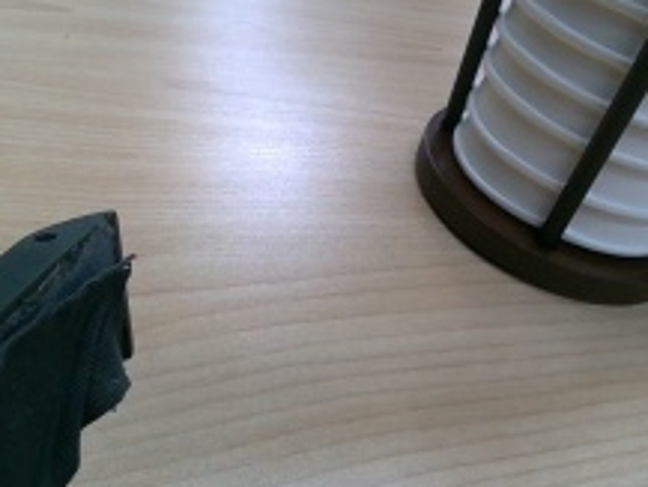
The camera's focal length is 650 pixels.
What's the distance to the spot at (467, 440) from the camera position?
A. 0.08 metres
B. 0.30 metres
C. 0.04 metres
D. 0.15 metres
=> D
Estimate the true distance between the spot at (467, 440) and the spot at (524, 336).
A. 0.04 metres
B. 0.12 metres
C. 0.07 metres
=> A
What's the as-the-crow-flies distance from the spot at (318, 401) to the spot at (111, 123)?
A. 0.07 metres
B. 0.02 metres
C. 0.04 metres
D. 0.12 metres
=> D
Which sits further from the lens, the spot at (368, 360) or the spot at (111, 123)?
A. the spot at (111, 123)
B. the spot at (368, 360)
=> A
